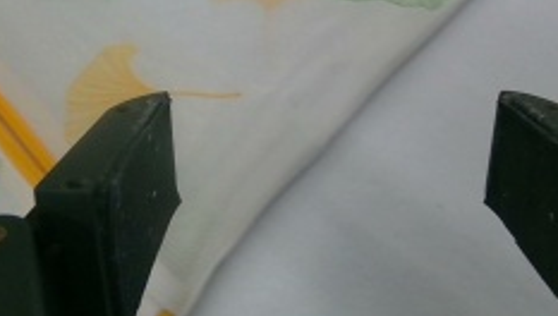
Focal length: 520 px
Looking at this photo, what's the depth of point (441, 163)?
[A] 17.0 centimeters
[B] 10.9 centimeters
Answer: A
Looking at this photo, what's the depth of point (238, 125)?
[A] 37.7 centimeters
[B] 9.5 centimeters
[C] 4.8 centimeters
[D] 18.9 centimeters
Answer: D
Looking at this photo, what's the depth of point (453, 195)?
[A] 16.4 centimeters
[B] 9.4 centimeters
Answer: A
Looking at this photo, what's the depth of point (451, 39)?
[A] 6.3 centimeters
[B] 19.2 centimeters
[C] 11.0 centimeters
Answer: B
